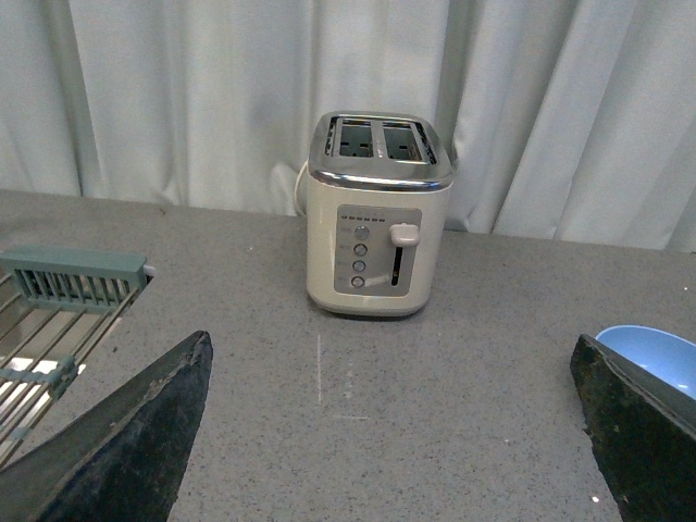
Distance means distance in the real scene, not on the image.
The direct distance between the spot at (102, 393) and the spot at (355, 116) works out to 17.4 in.
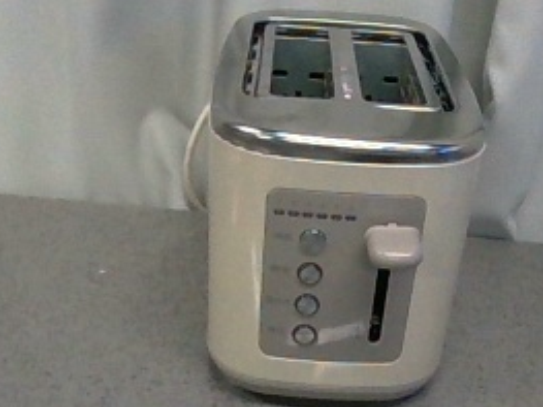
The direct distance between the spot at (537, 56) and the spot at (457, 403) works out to 10.6 in.
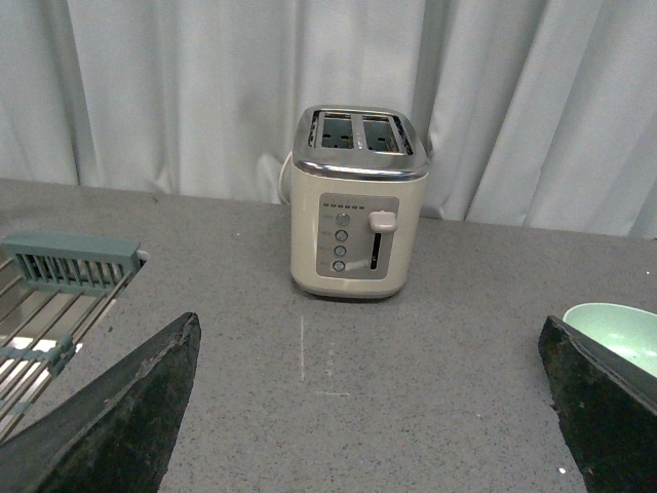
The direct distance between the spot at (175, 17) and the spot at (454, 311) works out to 22.6 in.
